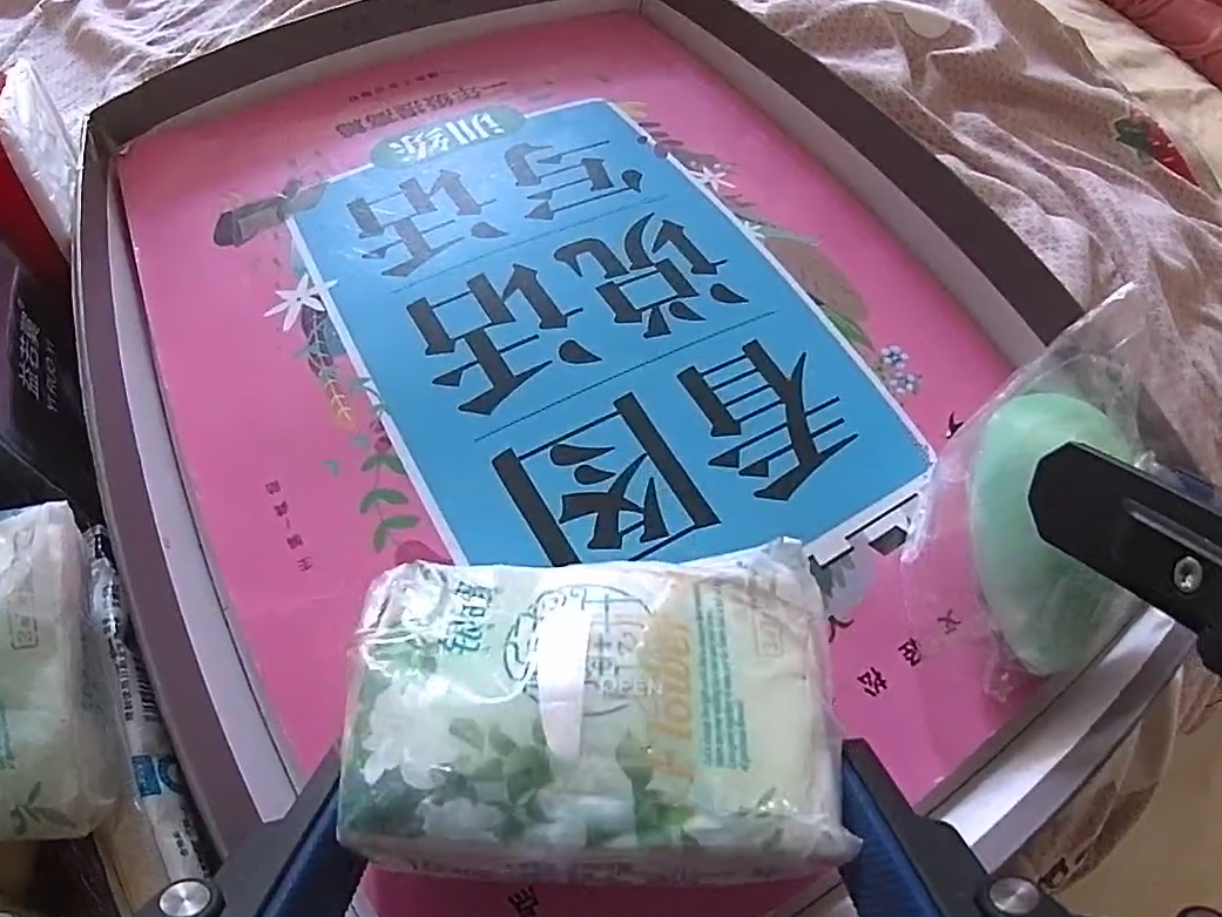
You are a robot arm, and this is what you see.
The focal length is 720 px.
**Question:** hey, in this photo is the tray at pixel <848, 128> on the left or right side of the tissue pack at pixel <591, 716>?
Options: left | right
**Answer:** right

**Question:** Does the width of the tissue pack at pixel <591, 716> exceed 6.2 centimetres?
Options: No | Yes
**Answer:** No

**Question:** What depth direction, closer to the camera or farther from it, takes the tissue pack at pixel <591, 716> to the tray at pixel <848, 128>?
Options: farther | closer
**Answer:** farther

